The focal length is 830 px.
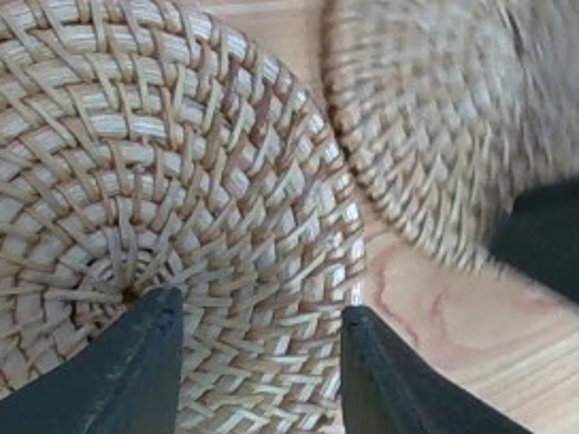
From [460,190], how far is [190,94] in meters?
0.067

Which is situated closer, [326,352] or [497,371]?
[326,352]

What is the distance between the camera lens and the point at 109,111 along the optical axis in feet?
0.478

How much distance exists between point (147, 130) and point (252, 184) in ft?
0.077

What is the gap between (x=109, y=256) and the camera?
0.484ft

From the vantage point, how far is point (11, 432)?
0.082 m

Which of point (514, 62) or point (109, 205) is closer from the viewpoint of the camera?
point (109, 205)

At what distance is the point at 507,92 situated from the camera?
19.0 cm

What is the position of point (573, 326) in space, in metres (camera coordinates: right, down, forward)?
(0.071, 0.027, 0.211)

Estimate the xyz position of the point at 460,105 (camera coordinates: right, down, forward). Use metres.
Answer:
(0.037, -0.025, 0.184)

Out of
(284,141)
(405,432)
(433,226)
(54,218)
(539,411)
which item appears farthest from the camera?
(539,411)

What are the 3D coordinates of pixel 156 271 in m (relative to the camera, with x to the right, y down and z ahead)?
(-0.024, 0.010, 0.152)

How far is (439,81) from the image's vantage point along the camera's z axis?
0.182 meters

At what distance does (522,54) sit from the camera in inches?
7.53

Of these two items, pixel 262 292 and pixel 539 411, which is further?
pixel 539 411

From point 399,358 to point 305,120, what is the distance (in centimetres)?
6.7

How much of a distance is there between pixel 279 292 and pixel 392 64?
0.179 ft

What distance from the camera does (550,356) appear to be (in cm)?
20.7

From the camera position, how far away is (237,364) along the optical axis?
163mm

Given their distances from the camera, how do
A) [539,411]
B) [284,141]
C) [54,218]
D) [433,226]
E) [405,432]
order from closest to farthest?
[405,432] < [54,218] < [284,141] < [433,226] < [539,411]

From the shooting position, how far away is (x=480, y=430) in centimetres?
8.8

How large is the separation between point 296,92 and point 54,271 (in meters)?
0.058

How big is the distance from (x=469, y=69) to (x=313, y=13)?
3.9 centimetres
